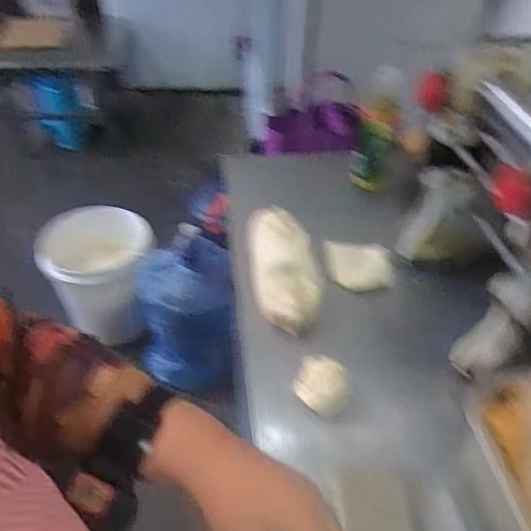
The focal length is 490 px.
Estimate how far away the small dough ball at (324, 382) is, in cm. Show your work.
Endpoints: (321, 354), (321, 416)
Physical size ≈ 7.8 cm
Apparent size = 416 - 354 = 62 px
Depth = focal length × physical size / apparent size = 490 × 7.8 / 62 = 61.6 cm
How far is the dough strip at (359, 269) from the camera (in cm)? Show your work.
Endpoints: (326, 266), (393, 266)
Physical size ≈ 11.0 cm
Apparent size = 393 - 326 = 67 px
Depth = focal length × physical size / apparent size = 490 × 11.0 / 67 = 80.4 cm
